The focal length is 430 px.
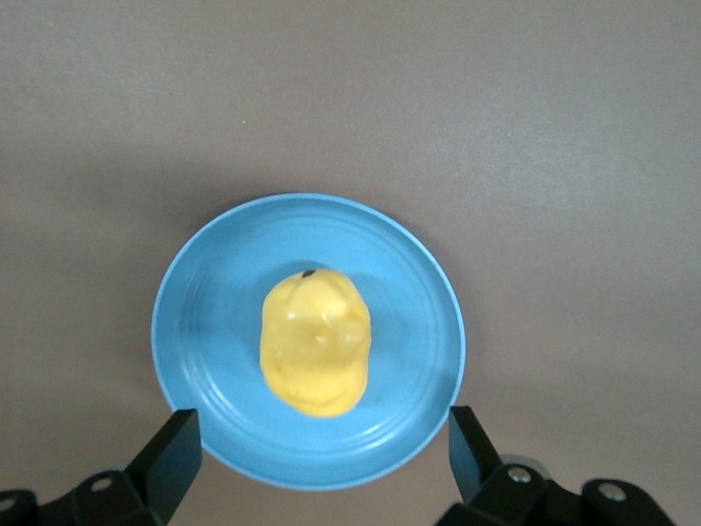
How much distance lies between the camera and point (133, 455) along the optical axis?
313mm

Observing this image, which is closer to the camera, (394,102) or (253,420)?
(394,102)

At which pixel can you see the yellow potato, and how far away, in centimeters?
(313, 341), 23.0 centimeters

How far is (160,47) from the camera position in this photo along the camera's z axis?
257 millimetres

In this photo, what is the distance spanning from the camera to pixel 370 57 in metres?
0.251

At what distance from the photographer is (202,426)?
28.4cm

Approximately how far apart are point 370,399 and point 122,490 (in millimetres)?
195

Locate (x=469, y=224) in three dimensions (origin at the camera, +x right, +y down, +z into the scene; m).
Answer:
(0.073, -0.026, 0.267)

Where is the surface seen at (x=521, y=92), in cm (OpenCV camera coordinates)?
(10.0, -10.2, 25.0)

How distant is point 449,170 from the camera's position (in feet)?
0.857

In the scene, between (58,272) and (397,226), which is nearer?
(397,226)

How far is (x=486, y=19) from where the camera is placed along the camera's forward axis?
0.801 ft

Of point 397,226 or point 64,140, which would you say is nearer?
point 397,226

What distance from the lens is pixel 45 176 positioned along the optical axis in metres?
0.276

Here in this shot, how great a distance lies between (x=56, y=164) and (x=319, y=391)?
8.86 inches

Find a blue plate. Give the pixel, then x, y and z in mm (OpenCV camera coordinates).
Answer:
(197, 328), at (-102, 42, 278)

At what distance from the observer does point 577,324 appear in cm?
27.5

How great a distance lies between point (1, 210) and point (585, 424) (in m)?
0.421

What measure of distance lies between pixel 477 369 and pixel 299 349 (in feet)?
0.417
